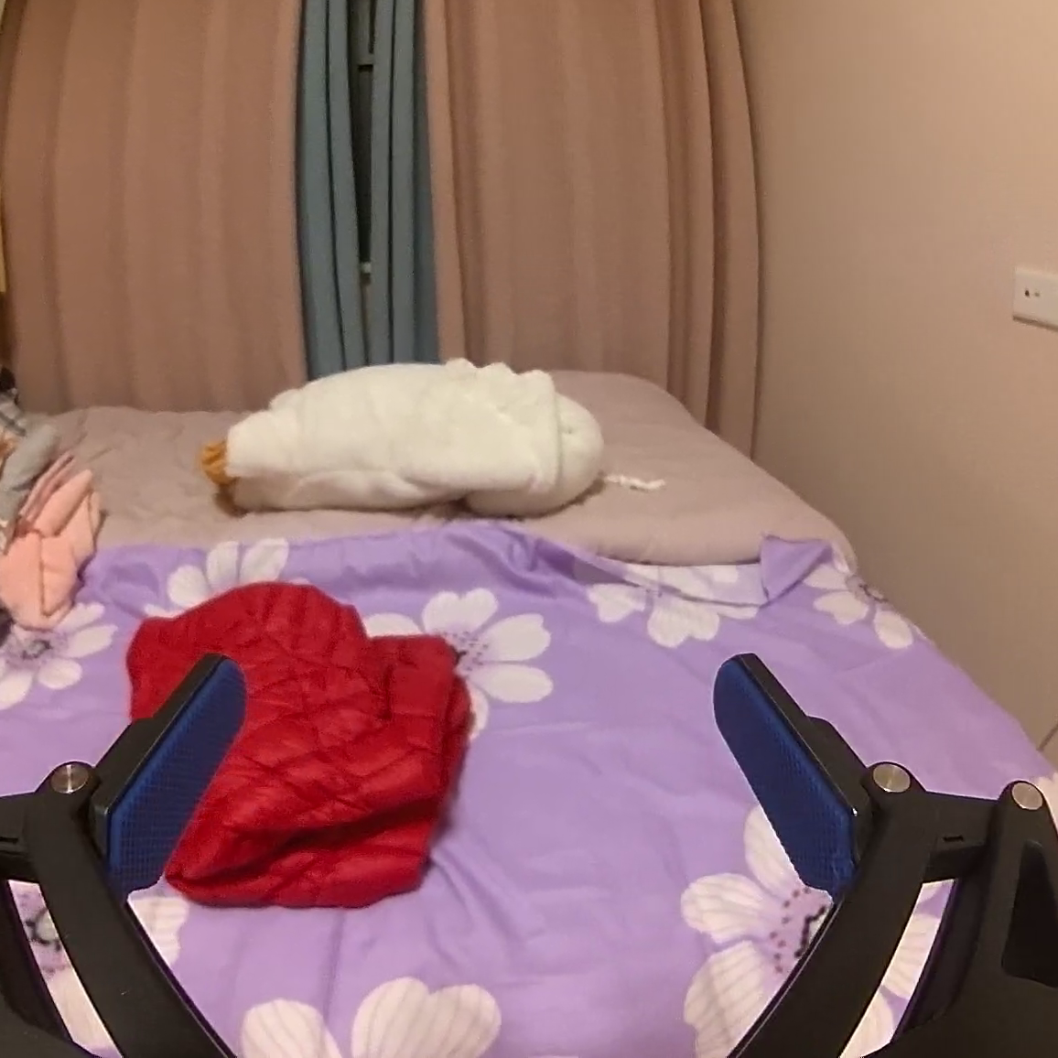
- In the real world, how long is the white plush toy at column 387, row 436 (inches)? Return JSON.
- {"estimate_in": 20.7}
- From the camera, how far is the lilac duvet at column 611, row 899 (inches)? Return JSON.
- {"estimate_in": 11.5}
